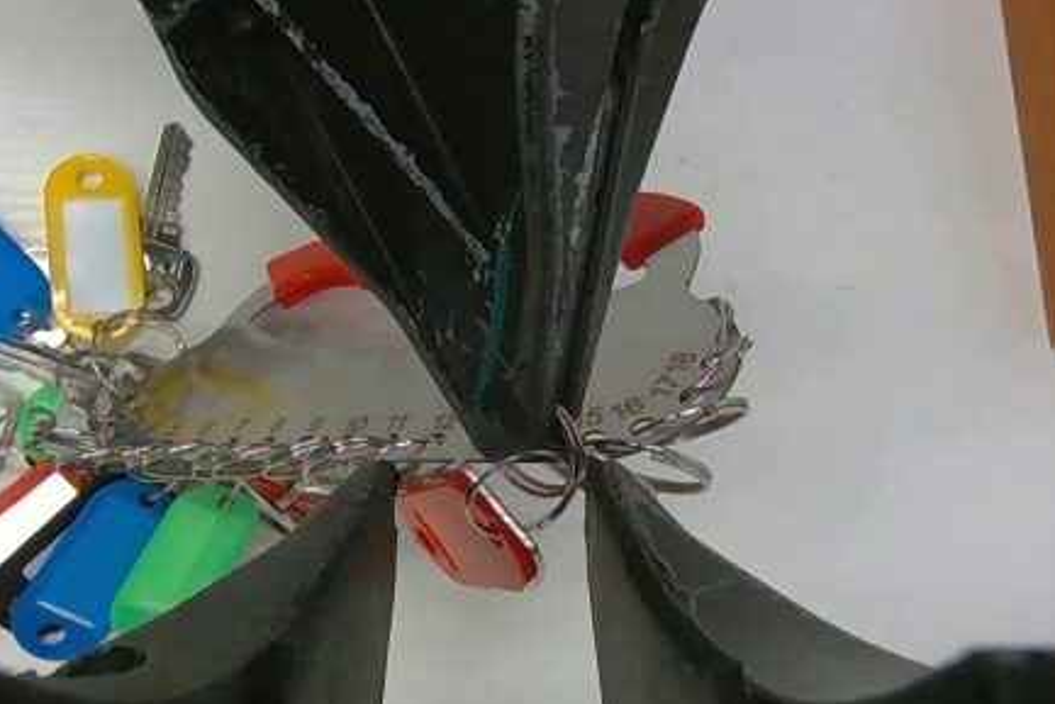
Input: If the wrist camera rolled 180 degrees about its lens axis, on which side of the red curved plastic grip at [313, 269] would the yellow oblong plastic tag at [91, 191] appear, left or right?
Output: right
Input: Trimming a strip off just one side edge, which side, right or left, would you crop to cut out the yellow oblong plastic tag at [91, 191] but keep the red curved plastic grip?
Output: left
